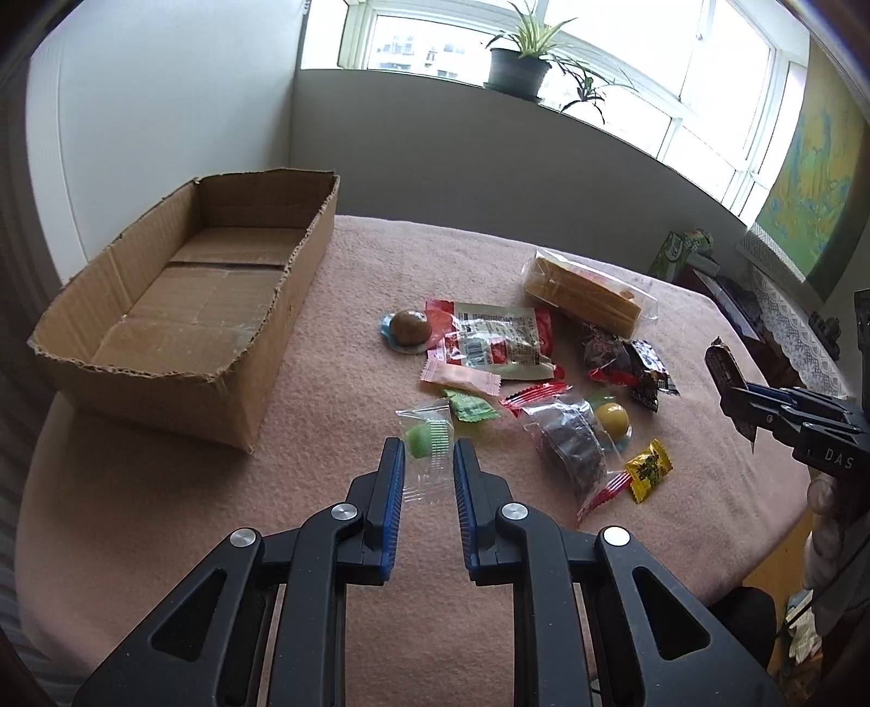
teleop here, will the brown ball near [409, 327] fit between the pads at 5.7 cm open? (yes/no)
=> Yes.
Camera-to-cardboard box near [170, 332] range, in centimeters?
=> 18.5 cm.
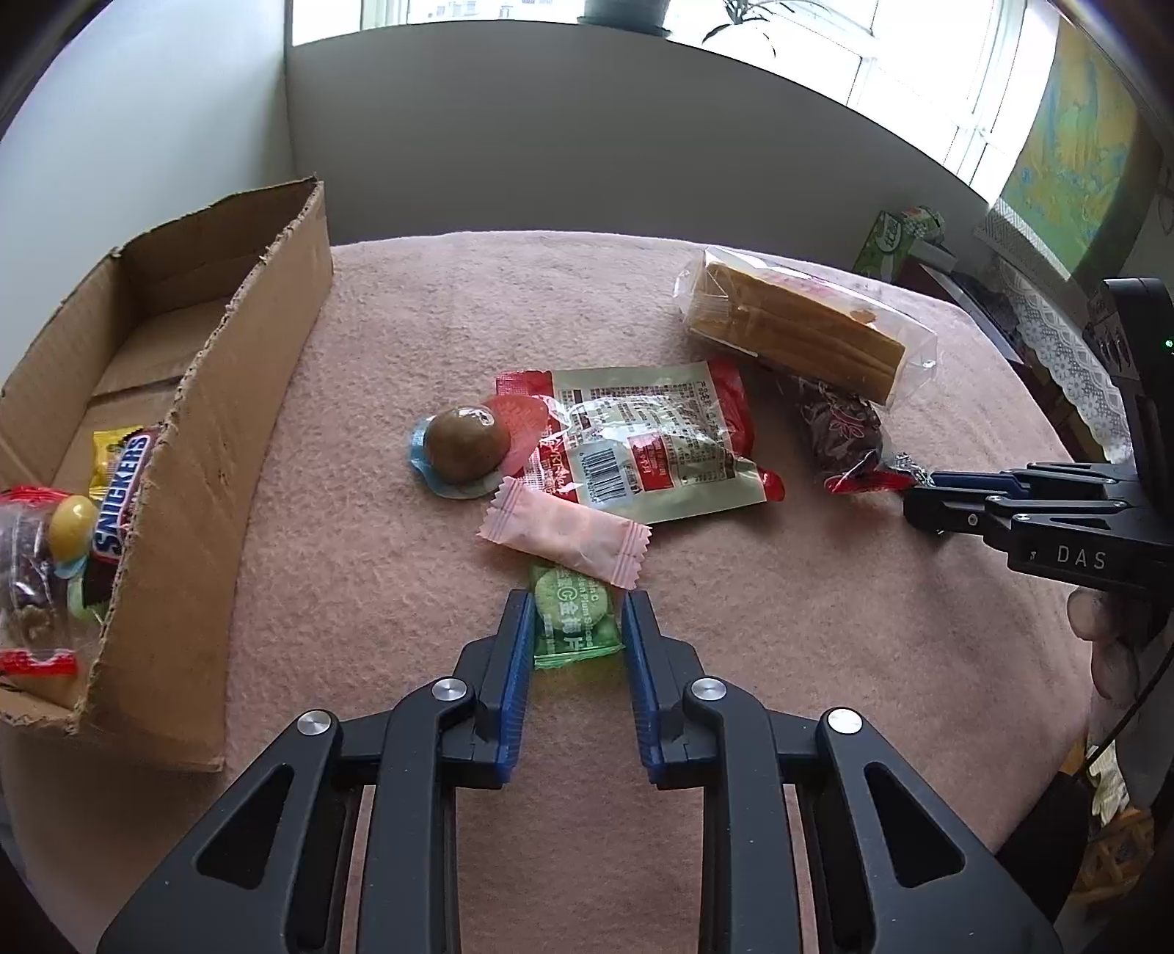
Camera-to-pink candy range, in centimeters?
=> 13.3 cm.
